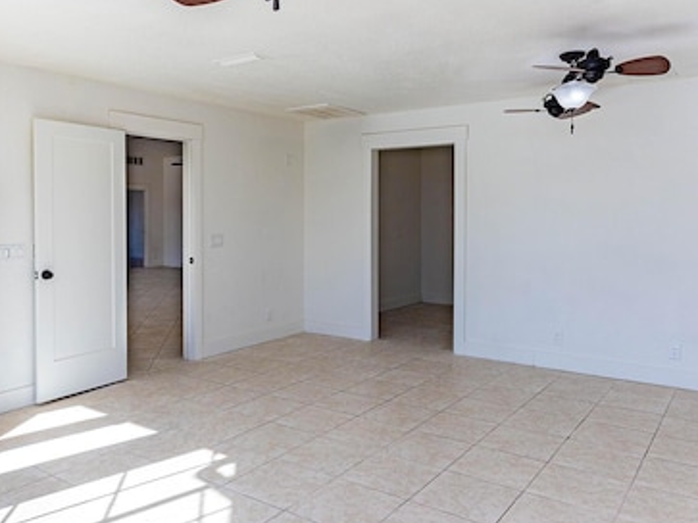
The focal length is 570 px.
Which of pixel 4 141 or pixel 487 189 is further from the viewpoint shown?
pixel 487 189

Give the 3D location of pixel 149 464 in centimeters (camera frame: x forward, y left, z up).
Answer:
(337, 119, -120)

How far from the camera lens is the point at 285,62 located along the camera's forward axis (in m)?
4.23

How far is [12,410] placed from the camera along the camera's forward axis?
14.0 ft

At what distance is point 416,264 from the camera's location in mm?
9442

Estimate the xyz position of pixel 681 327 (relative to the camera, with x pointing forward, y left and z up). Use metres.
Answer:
(4.96, -2.84, -0.56)

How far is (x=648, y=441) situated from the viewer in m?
3.84

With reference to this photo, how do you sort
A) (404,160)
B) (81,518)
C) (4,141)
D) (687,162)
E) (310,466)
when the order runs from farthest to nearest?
1. (404,160)
2. (687,162)
3. (4,141)
4. (310,466)
5. (81,518)

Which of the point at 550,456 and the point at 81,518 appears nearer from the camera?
the point at 81,518

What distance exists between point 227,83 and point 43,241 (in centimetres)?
201

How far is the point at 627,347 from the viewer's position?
205 inches

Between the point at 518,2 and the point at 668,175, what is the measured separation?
2676 millimetres

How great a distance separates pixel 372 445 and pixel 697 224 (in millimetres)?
3357

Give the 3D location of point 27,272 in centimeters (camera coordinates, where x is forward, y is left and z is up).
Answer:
(431, 249, -8)

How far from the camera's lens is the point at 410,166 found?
9.22m

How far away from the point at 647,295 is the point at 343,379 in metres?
2.78

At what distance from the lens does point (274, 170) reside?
6.59 metres

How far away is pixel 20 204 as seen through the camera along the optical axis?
423 cm

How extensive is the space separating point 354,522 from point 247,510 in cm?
54

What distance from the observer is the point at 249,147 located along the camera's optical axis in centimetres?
626

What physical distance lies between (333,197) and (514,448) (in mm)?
3892

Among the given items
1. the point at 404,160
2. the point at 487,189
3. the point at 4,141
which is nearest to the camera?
the point at 4,141

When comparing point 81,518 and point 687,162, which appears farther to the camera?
point 687,162
